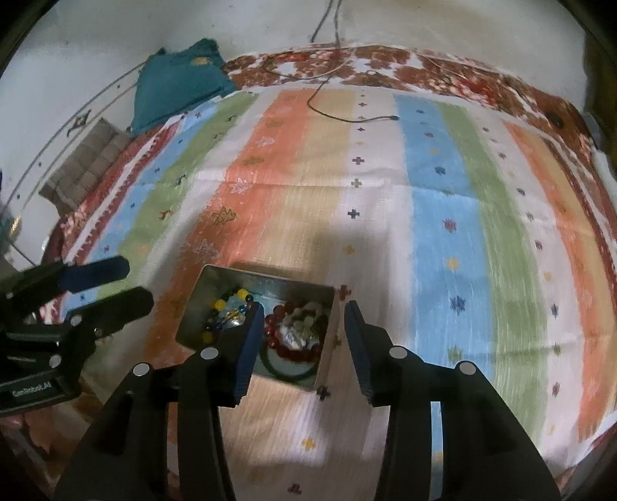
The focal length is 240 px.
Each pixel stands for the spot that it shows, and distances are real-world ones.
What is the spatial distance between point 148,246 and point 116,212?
205mm

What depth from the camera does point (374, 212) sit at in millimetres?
314

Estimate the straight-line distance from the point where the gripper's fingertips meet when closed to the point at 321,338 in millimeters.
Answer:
118

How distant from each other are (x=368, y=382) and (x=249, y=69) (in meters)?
1.016

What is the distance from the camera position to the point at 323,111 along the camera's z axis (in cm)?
47.5

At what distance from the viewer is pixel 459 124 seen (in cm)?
41.8

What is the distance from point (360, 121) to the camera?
438 mm

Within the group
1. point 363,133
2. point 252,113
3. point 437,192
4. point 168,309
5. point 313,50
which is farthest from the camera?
point 313,50

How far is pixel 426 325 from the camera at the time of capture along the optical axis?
0.745 feet

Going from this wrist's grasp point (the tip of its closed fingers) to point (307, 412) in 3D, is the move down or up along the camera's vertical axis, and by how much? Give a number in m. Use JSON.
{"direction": "down", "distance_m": 0.122}

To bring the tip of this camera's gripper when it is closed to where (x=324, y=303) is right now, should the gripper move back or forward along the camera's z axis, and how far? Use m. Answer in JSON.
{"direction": "forward", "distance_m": 0.103}

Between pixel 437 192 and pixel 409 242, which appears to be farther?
pixel 437 192

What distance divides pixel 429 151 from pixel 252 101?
483mm

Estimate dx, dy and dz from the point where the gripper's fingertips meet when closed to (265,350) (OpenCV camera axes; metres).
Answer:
(-0.047, 0.071, 0.111)

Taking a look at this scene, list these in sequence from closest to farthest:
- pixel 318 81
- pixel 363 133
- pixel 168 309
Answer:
pixel 168 309, pixel 363 133, pixel 318 81

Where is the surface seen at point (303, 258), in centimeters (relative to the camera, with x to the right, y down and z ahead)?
(-0.5, 0.8, 29.5)

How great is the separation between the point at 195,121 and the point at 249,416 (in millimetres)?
706

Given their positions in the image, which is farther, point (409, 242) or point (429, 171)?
point (429, 171)

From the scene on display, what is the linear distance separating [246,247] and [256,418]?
0.214 m

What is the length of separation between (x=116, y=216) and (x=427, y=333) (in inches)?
24.25

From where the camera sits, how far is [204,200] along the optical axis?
37.1 centimetres

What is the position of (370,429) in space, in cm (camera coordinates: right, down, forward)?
(6.0, 17.1, 17.7)

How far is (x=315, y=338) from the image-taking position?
0.234 meters

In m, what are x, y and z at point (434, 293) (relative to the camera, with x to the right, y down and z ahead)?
(0.147, 0.048, 0.244)

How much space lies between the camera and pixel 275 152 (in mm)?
415

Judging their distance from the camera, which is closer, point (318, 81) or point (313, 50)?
point (318, 81)

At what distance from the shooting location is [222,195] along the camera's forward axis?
370 millimetres
